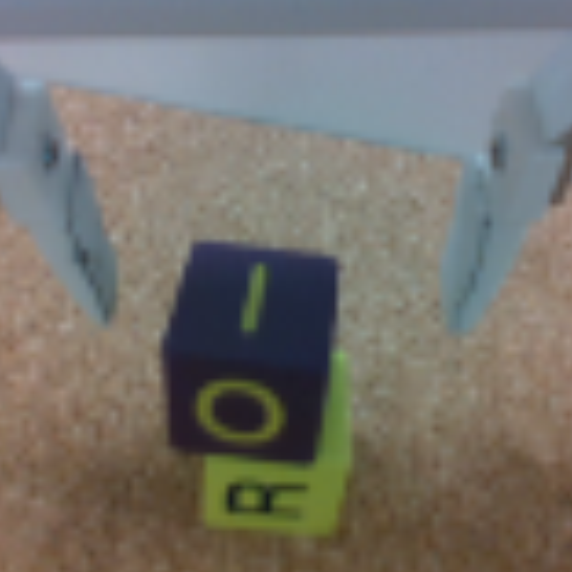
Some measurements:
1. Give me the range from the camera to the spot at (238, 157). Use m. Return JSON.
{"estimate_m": 0.317}
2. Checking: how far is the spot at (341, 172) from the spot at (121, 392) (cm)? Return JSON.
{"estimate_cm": 13.7}
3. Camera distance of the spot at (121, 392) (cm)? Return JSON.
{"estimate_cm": 22.9}
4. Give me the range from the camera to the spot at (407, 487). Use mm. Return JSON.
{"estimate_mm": 214}
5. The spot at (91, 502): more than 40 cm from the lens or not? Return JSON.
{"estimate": false}
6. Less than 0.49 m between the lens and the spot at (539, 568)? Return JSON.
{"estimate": true}
